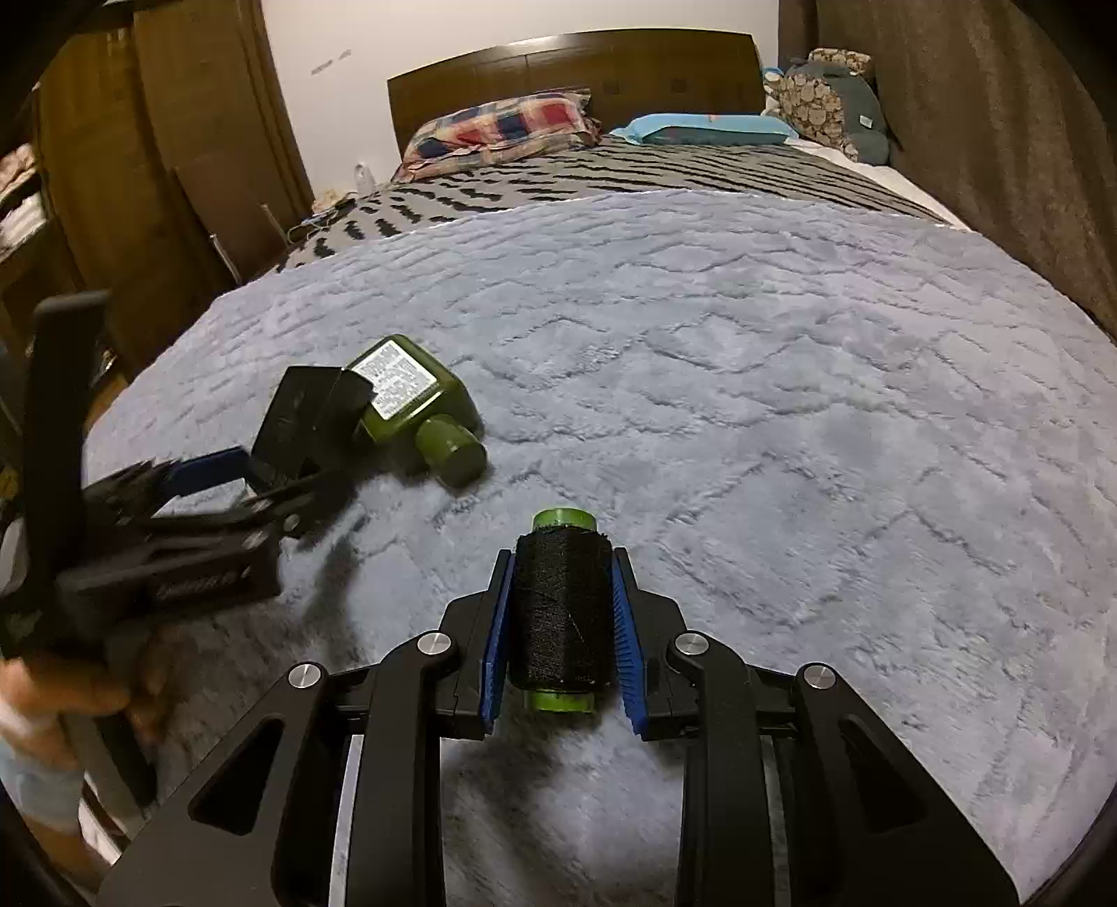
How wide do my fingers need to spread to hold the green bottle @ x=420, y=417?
approx. 4.6 centimeters

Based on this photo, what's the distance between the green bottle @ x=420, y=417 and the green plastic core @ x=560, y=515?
approx. 8.8 centimeters

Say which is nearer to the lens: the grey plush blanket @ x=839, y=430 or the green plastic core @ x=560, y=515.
the green plastic core

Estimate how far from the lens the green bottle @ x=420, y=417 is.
approx. 17.5 centimeters

